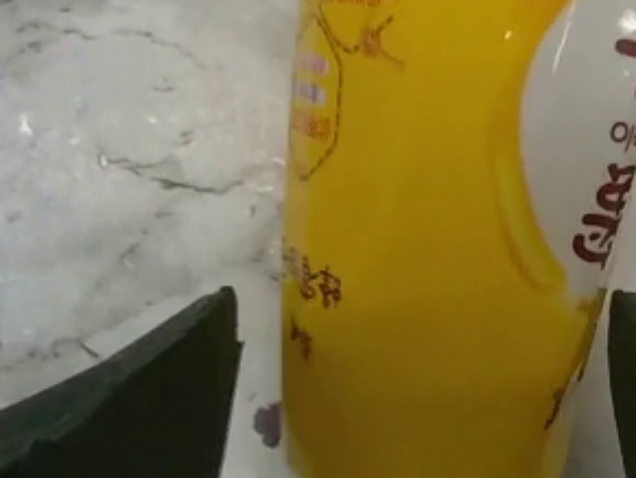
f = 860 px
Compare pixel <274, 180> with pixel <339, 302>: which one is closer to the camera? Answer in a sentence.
Out of pixel <274, 180> and pixel <339, 302>, closest to the camera is pixel <339, 302>.

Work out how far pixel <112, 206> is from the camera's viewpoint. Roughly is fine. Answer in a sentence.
The distance between the camera and pixel <112, 206> comes out to 18 cm.

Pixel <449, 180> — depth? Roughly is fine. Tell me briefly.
Pixel <449, 180> lies at roughly 11 cm from the camera.

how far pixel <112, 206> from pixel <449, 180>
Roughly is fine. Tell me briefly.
Pixel <112, 206> and pixel <449, 180> sit about 9 cm from each other.

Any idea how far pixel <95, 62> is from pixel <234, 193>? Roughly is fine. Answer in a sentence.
The vector from pixel <95, 62> to pixel <234, 193> has a length of 4 cm.

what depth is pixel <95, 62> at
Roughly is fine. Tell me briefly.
The distance between the lens and pixel <95, 62> is 18 cm.

